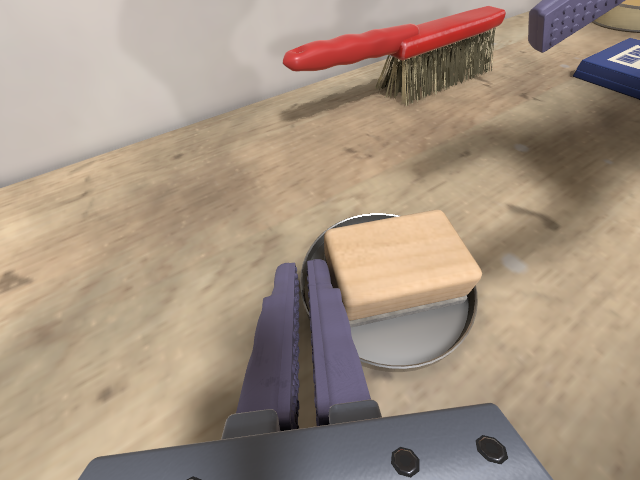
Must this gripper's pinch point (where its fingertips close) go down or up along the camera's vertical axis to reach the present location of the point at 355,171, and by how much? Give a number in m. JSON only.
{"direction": "up", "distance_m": 0.081}

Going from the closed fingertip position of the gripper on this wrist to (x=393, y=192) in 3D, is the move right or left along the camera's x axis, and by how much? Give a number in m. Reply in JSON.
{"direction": "right", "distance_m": 0.071}

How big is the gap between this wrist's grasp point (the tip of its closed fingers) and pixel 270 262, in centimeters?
3.8

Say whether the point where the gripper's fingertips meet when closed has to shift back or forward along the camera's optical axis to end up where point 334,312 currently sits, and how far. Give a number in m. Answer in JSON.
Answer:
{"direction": "back", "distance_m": 0.057}

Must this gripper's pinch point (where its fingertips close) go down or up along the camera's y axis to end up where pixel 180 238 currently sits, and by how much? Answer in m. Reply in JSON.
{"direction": "up", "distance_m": 0.021}

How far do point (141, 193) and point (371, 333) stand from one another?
223mm

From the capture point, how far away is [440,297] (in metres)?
0.151

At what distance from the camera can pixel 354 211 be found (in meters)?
0.221

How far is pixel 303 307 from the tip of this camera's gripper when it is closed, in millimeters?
23

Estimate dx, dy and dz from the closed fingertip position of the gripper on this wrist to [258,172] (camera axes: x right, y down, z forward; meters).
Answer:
(-0.046, -0.081, 0.088)

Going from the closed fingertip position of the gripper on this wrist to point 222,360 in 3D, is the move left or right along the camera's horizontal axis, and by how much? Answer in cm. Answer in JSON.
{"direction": "left", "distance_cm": 4.4}

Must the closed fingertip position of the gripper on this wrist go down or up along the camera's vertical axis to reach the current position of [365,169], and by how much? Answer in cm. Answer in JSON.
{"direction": "up", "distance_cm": 8.3}

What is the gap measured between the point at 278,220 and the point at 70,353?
149mm

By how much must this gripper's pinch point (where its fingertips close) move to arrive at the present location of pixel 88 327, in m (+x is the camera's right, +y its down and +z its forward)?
(-0.131, 0.033, 0.005)

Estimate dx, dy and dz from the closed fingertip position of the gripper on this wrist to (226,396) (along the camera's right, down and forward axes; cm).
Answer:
(-3.8, 6.1, -2.1)

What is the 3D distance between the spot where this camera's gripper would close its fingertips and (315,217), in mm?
65

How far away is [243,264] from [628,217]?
282 mm

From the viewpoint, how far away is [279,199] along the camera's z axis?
0.232 metres

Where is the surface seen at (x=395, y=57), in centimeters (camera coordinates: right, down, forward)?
(7.7, -18.6, 28.6)

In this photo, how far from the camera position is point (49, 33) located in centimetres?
21.4
